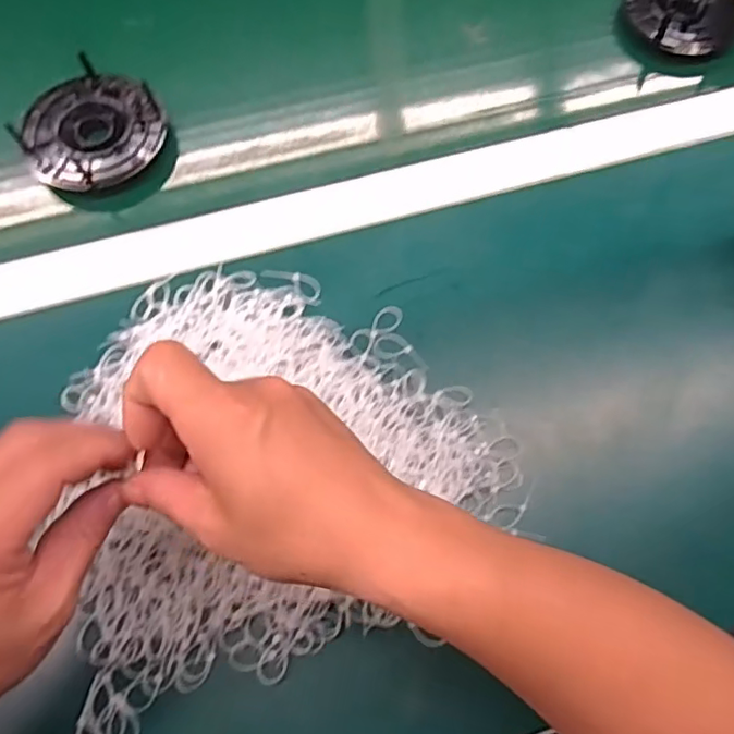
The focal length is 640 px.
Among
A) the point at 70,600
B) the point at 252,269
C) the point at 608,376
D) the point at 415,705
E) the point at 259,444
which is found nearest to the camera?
the point at 259,444

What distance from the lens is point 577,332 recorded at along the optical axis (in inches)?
17.06

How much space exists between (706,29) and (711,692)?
0.522 metres

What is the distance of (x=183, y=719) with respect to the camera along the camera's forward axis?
375 millimetres

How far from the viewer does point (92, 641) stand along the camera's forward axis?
39.0cm

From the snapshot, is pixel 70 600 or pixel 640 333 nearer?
pixel 70 600

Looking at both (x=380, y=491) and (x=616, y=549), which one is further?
(x=616, y=549)

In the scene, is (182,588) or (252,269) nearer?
(182,588)

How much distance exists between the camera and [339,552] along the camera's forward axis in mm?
256

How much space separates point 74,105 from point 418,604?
458mm

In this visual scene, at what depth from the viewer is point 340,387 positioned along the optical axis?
1.358ft

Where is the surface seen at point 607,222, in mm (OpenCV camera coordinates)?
(182, -109, 466)

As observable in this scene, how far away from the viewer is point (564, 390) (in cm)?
42.2

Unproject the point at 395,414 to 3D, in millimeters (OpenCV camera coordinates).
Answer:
(20, 30, 411)

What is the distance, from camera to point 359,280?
460 millimetres

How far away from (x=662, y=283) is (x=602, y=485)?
155mm

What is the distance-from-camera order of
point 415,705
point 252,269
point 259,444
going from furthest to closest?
point 252,269
point 415,705
point 259,444

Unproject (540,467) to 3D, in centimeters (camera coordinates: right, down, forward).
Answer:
(11.3, 6.5, 40.6)

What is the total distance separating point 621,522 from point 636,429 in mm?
63

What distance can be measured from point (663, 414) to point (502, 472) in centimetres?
12.0

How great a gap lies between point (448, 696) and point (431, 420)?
0.160 meters

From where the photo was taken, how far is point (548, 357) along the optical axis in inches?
16.92

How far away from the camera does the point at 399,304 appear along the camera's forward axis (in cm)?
44.8
